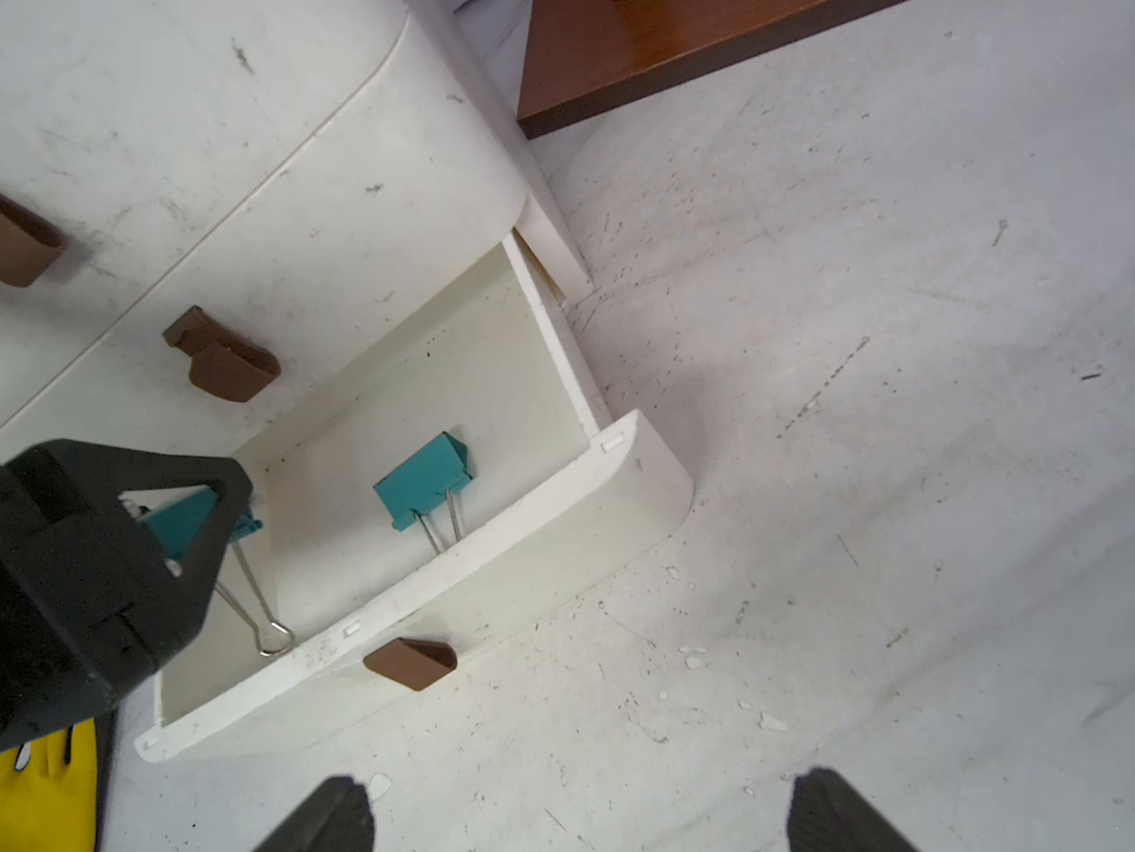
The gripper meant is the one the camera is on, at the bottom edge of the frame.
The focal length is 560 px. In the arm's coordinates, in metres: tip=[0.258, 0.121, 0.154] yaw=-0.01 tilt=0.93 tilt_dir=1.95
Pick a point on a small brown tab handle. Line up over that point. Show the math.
Small brown tab handle: at (232, 366)
Going straight down, the gripper lands at: (743, 759)
Gap right in the image ~ -0.172 m
Gap up in the image ~ 0.139 m
Image right, in the arm's axes = (cos(yaw), sin(yaw)) = (cos(-0.01), sin(-0.01)) = (1.000, -0.010)
Image up, in the arm's axes = (-sin(yaw), cos(yaw)) = (0.010, 1.000)
Move = gap right * image right + gap up * image up = -0.172 * (1.000, -0.010) + 0.139 * (0.010, 1.000) = (-0.171, 0.141) m
Target = tip + move = (0.258, 0.121) + (-0.171, 0.141) = (0.087, 0.262) m
Distance to move = sqrt((-0.171)**2 + 0.141**2) = 0.222 m
Lined up to begin with (within 0.02 m)? 0.222 >= 0.02, so no
